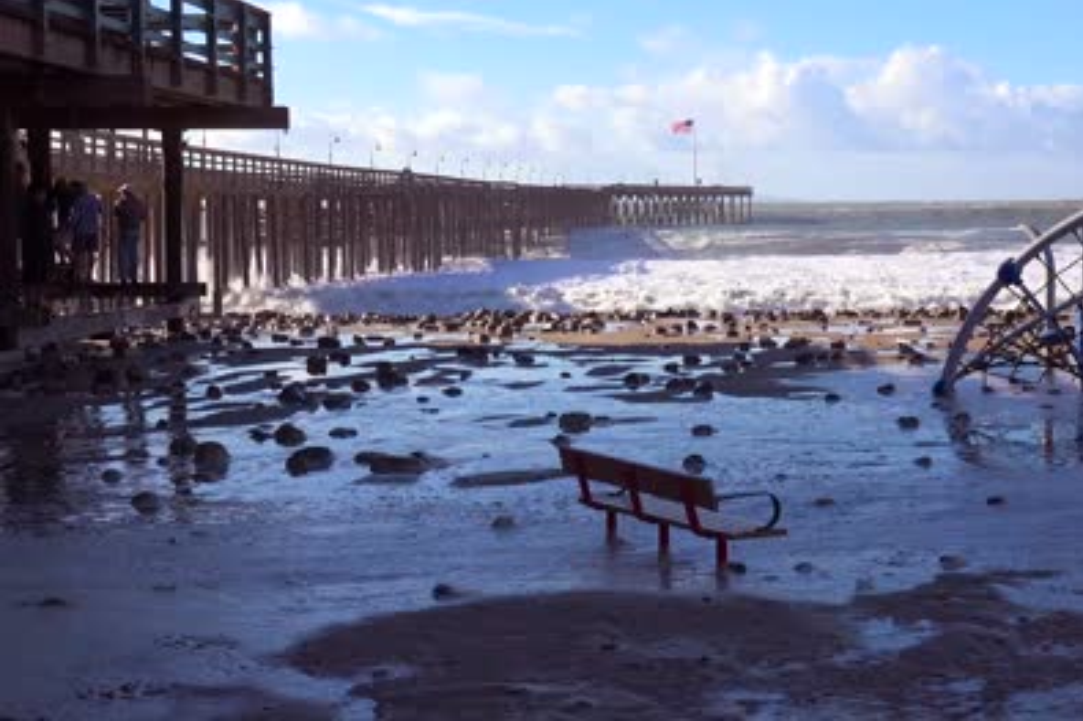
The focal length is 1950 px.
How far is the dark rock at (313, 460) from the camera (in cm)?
1392.2
